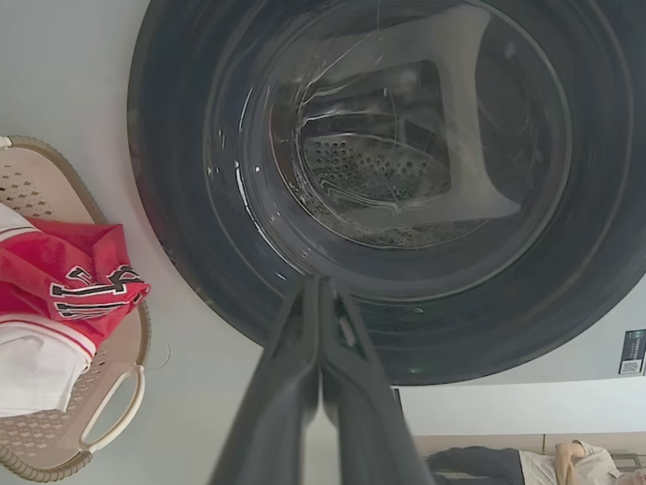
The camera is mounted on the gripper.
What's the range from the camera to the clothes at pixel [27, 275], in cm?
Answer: approximately 34.5 cm
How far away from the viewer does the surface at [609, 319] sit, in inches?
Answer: approximately 16.0 in
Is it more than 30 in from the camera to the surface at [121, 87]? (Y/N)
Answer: N
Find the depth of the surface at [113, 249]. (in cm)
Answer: approximately 39.7 cm
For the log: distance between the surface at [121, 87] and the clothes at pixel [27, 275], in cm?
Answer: approximately 16.1 cm
